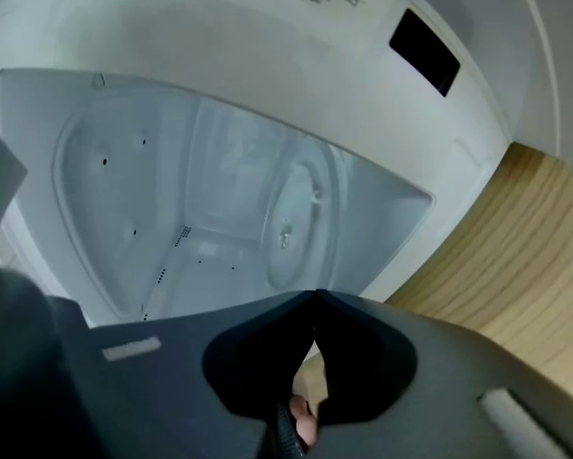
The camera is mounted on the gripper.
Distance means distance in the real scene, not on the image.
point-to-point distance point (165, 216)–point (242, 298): 20 cm
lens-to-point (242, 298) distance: 33 cm
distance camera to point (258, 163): 28 cm
